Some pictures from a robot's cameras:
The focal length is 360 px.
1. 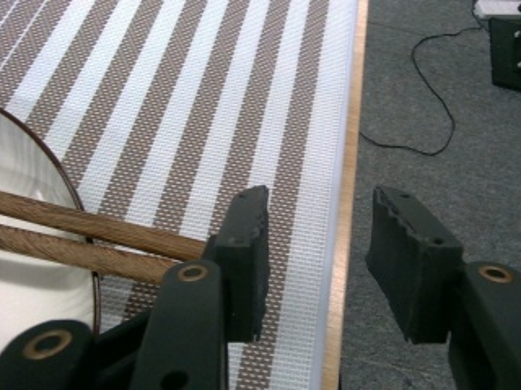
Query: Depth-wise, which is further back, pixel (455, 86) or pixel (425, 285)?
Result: pixel (455, 86)
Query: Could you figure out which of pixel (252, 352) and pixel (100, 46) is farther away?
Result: pixel (100, 46)
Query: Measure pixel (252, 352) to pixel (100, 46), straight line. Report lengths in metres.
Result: 0.163 m
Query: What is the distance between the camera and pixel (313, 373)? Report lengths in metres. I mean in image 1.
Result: 0.127 m
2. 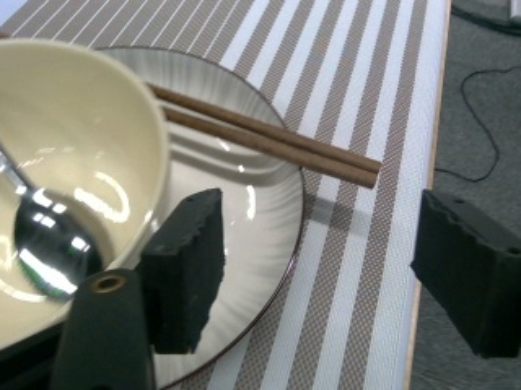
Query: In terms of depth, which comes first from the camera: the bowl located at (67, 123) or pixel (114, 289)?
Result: pixel (114, 289)
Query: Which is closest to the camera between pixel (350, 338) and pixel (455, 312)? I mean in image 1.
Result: pixel (455, 312)
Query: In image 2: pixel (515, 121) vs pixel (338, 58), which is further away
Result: pixel (515, 121)
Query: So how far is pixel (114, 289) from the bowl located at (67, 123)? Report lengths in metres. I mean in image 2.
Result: 0.143 m
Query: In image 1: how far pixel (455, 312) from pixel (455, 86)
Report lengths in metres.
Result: 1.165 m
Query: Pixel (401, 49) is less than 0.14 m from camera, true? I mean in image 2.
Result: no
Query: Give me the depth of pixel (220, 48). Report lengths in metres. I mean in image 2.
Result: 0.256 m
